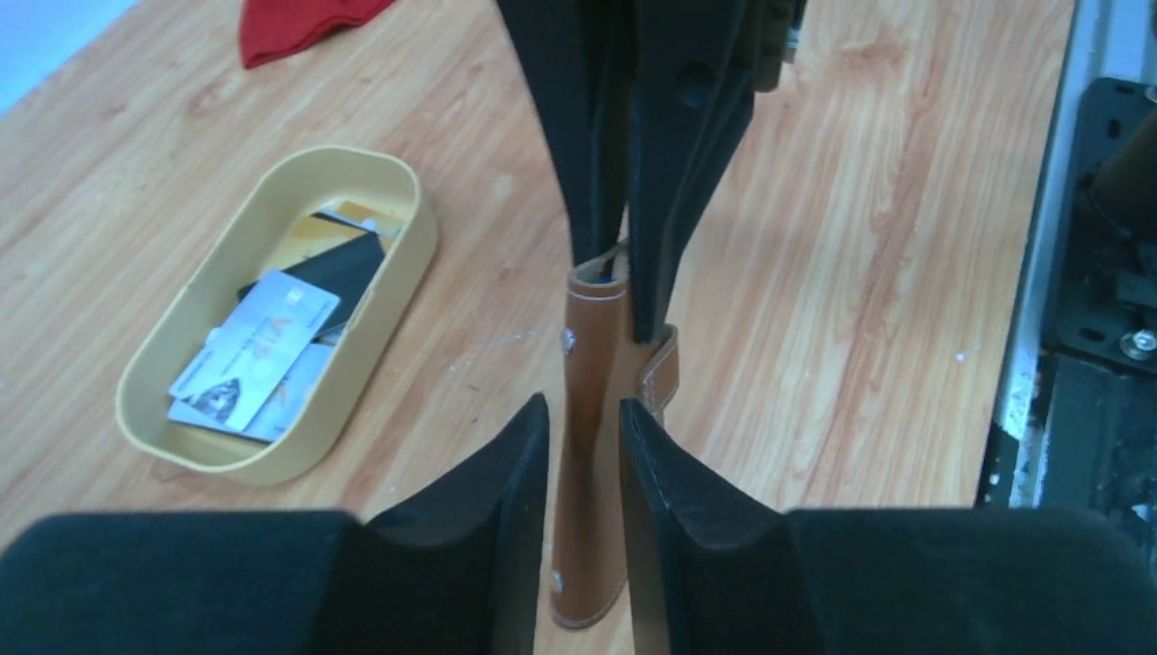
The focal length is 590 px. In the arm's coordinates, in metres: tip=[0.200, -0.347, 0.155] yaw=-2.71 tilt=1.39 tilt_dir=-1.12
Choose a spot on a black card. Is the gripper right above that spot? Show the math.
Black card: at (339, 272)
Spot straight below the gripper: (586, 406)
Error right in the picture ≈ -0.160 m
Error up in the picture ≈ 0.135 m
Picture right, in the arm's axes = (cos(yaw), sin(yaw)) = (cos(-2.71), sin(-2.71)) = (-0.908, -0.418)
Picture up, in the arm's axes = (-sin(yaw), cos(yaw)) = (0.418, -0.908)
Move = error right × picture right + error up × picture up = -0.160 × (-0.908, -0.418) + 0.135 × (0.418, -0.908) = (0.202, -0.056) m
Goal = tip + move = (0.200, -0.347) + (0.202, -0.056) = (0.402, -0.403) m
Length of the move = √(0.202² + (-0.056)²) = 0.210 m
Lined up (within 0.02 m)? 0.210 ≥ 0.02, so no
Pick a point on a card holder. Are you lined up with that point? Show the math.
Card holder: at (330, 173)
Spot straight below the gripper: (586, 406)
Error right in the picture ≈ -0.174 m
Error up in the picture ≈ 0.200 m
Picture right, in the arm's axes = (cos(yaw), sin(yaw)) = (cos(-2.71), sin(-2.71)) = (-0.908, -0.418)
Picture up, in the arm's axes = (-sin(yaw), cos(yaw)) = (0.418, -0.908)
Move = error right × picture right + error up × picture up = -0.174 × (-0.908, -0.418) + 0.200 × (0.418, -0.908) = (0.242, -0.109) m
Goal = tip + move = (0.200, -0.347) + (0.242, -0.109) = (0.442, -0.456) m
Length of the move = √(0.242² + (-0.109)²) = 0.265 m
Lined up (within 0.02 m)? 0.265 ≥ 0.02, so no
